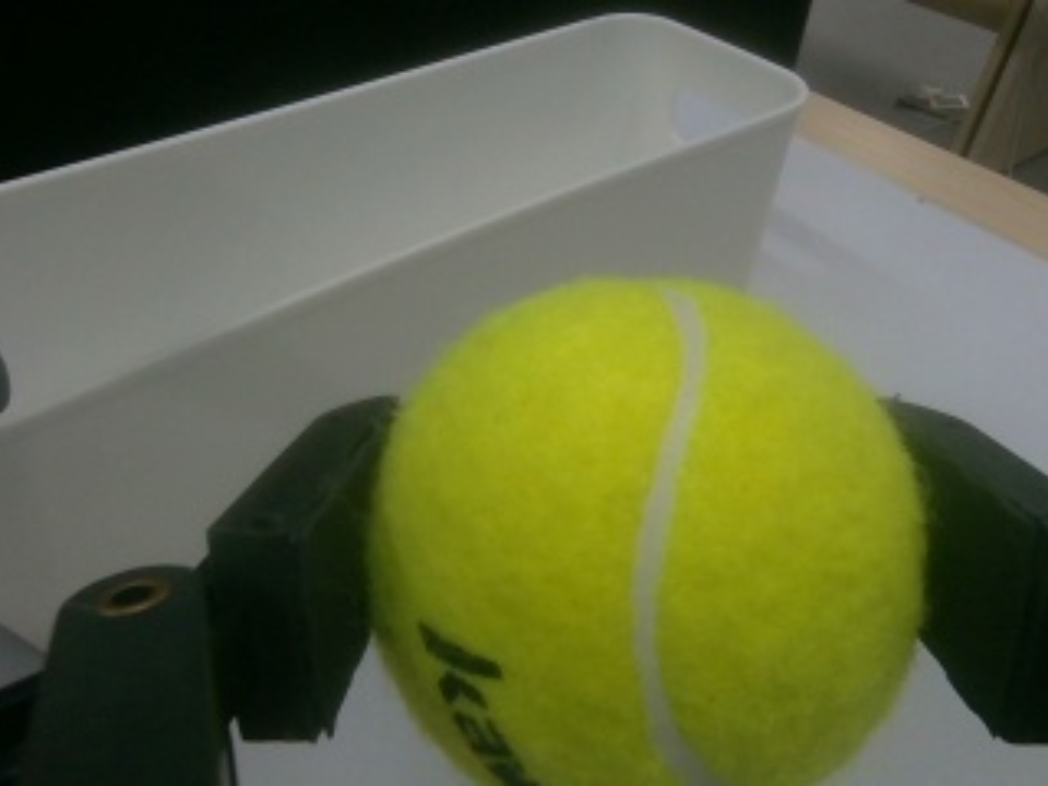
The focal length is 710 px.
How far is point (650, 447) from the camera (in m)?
0.065
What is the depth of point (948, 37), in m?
2.234
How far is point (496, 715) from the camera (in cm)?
6.9
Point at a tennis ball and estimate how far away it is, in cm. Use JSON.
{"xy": [643, 548], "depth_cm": 6.3}
